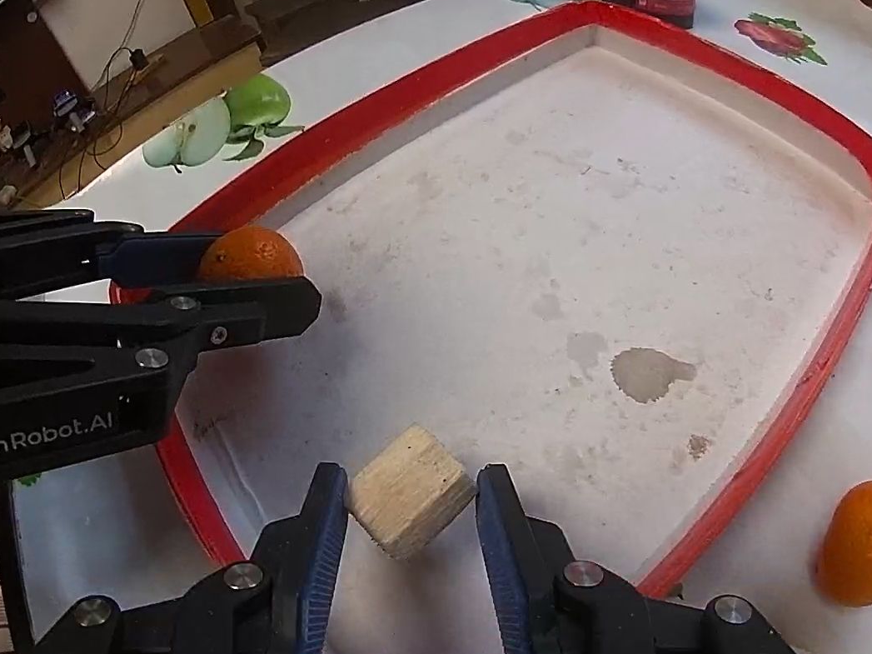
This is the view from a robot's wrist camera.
Operator: How wide is the pale wooden block at (412, 492), for grasping purposes?
Robot: Close to 1.1 in.
Operator: what depth is the pale wooden block at (412, 492) at
Robot: Depth: 4.6 in.
